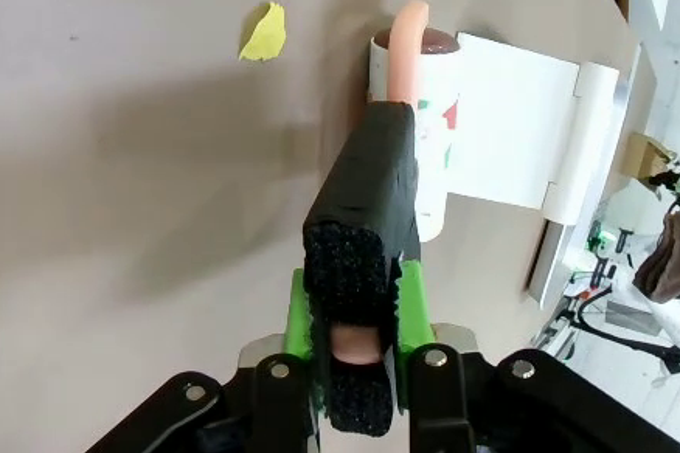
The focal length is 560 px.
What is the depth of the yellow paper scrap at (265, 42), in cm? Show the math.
True size ≈ 2.1 cm
Endpoints: (255, 60), (283, 13)
Size in the image = √((283 - 255)² + (60 - 13)²) = 55 px
Distance from the camera = focal length · true size / size in the image = 560 · 2.1 / 55 = 21.4 cm
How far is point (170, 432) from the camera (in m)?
0.09
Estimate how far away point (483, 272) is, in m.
0.55
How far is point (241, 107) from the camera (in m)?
0.21
